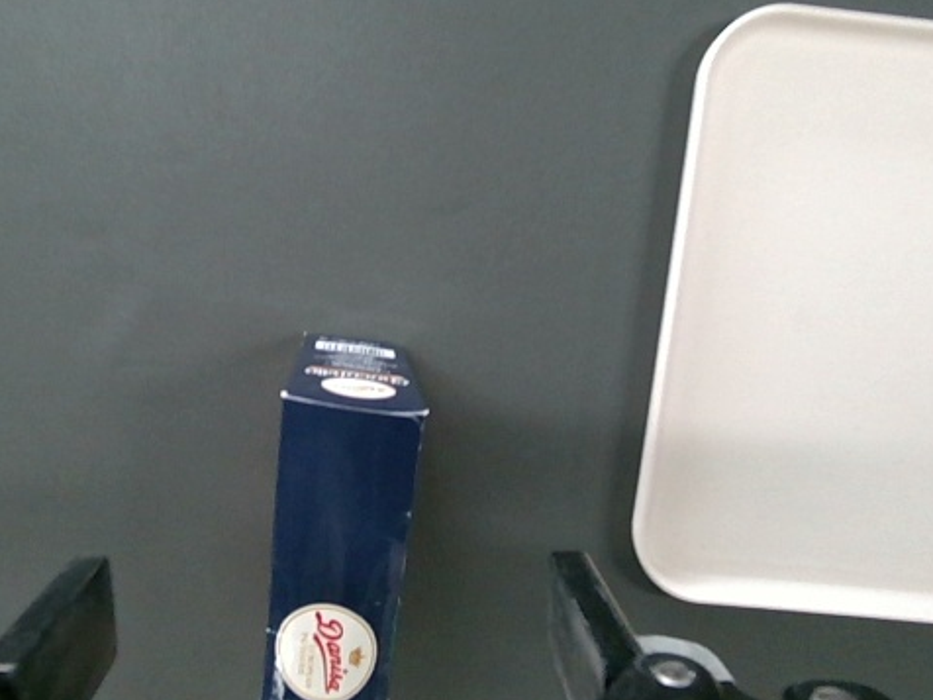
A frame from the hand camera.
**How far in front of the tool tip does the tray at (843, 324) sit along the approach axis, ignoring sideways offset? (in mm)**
161

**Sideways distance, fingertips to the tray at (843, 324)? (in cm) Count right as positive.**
+21.0

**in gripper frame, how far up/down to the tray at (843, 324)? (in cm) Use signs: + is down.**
-2.1

